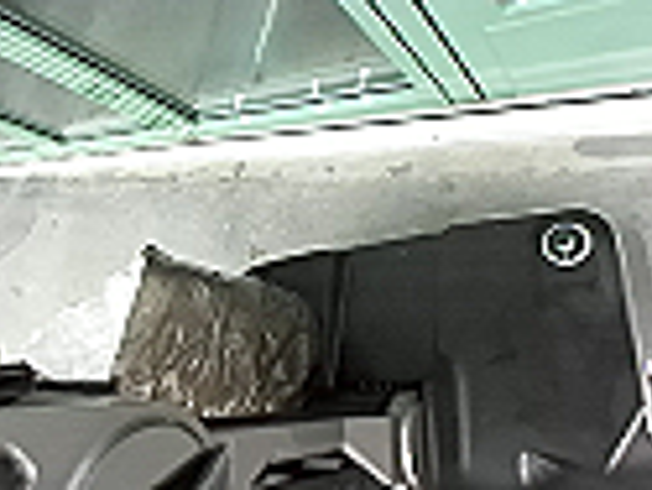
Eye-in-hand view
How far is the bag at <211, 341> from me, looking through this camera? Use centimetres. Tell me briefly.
Roughly 59.2cm from the viewpoint.
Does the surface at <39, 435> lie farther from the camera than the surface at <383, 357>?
Nope
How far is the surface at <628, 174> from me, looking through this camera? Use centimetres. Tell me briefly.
Close to 79.1cm.
